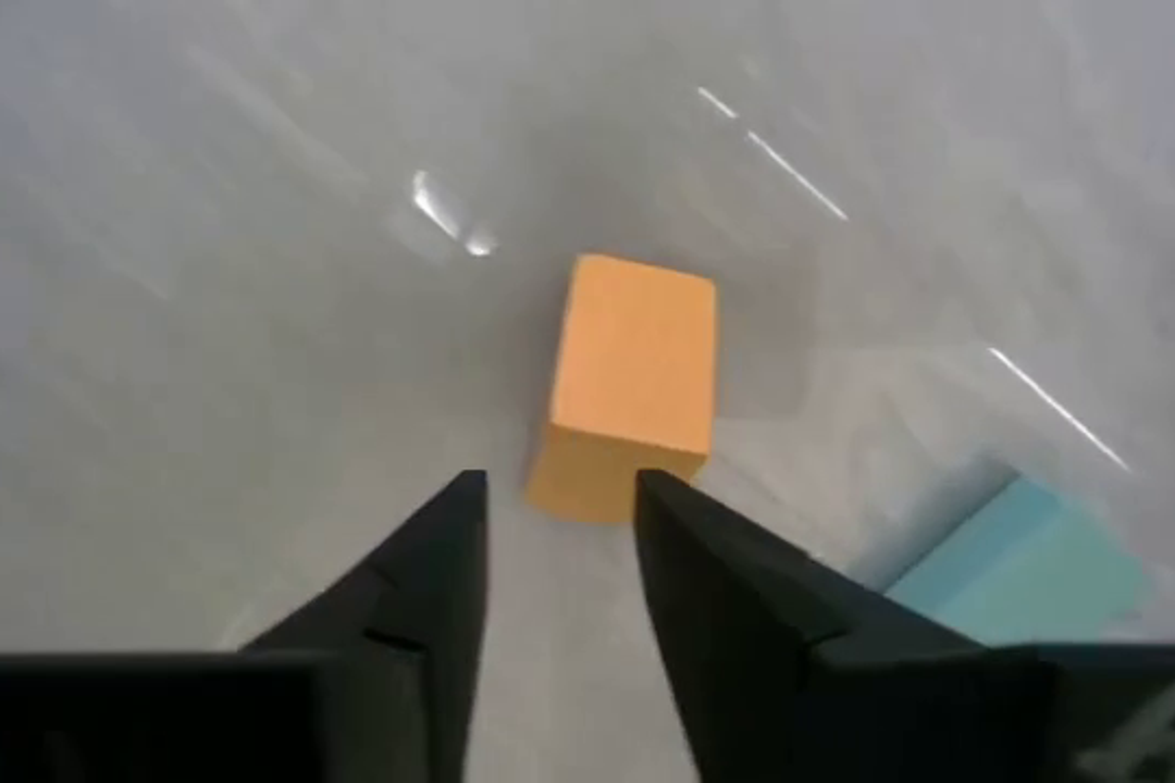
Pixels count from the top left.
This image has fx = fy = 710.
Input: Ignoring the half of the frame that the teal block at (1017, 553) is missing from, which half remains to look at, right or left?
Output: right
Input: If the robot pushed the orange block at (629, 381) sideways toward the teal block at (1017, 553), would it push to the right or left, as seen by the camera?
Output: right
